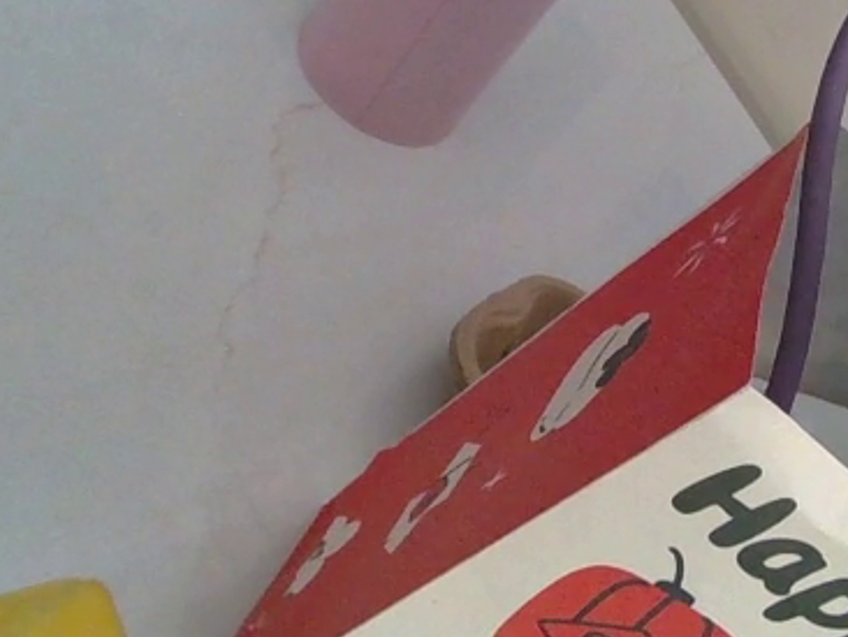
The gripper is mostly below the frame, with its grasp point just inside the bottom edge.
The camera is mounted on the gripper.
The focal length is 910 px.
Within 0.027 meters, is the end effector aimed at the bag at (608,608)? no
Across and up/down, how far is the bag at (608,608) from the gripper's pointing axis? 0.008 meters right, 0.065 meters down
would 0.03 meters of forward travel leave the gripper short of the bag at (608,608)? yes
